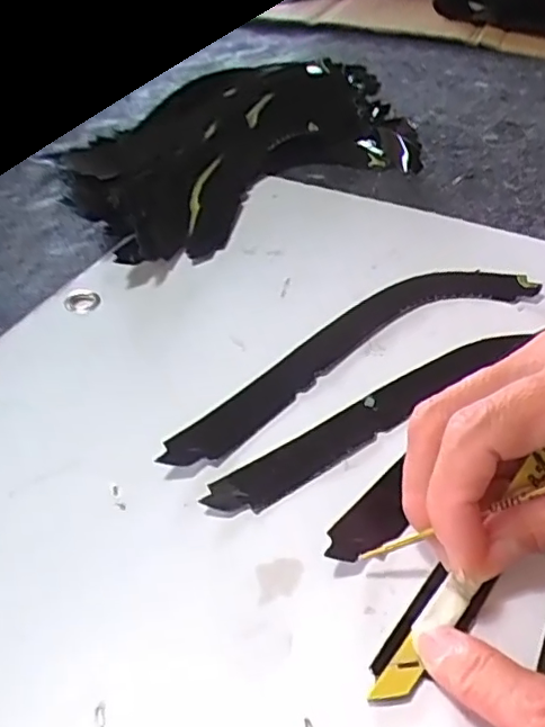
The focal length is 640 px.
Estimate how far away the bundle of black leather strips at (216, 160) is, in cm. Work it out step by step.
Edges: (74, 209), (379, 82)
Actual size ≈ 20.1 cm
Size in pixels = √((379 - 74)² + (209 - 82)²) = 330 px
Depth = focal length · actual size / size in pixels = 640 · 20.1 / 330 = 39.0 cm
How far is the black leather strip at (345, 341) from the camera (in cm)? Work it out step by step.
Edges: (157, 459), (515, 273)
Actual size ≈ 18.4 cm
Size in pixels = √((515 - 157)² + (459 - 273)²) = 403 px
Depth = focal length · actual size / size in pixels = 640 · 18.4 / 403 = 29.2 cm
